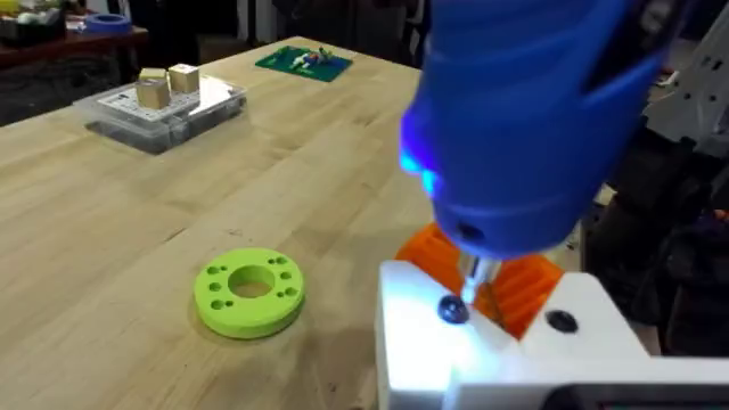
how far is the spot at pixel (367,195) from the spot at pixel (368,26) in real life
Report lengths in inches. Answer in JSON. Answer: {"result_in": 52.4}
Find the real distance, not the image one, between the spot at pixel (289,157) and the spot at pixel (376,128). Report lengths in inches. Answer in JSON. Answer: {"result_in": 7.0}
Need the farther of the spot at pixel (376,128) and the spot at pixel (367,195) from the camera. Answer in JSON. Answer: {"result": "spot at pixel (376,128)"}
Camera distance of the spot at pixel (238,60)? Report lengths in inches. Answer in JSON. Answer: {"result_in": 33.2}
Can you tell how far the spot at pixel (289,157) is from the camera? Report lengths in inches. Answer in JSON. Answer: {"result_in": 22.2}
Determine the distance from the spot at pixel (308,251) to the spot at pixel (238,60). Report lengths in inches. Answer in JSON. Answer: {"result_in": 22.8}
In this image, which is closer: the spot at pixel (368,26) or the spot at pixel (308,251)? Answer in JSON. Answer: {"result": "spot at pixel (308,251)"}
